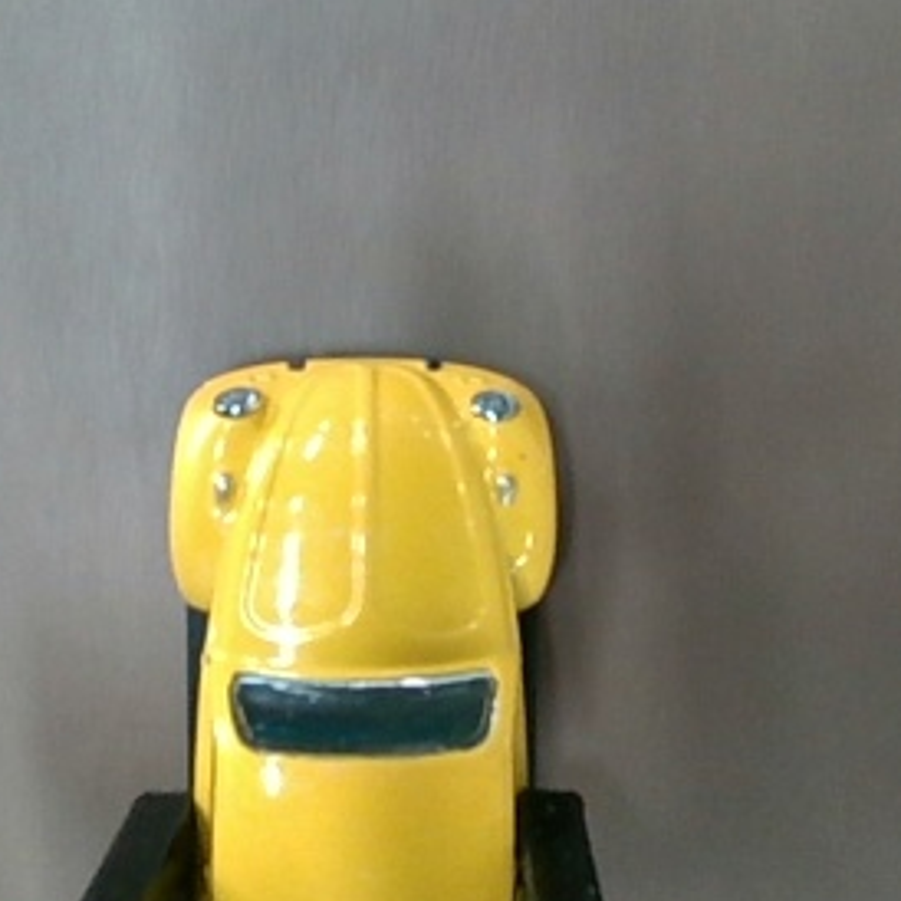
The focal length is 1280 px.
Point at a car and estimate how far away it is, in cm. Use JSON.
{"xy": [353, 741], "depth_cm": 14.5}
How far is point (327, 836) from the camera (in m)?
0.144
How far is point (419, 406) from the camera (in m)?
0.155
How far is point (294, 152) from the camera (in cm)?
16.7
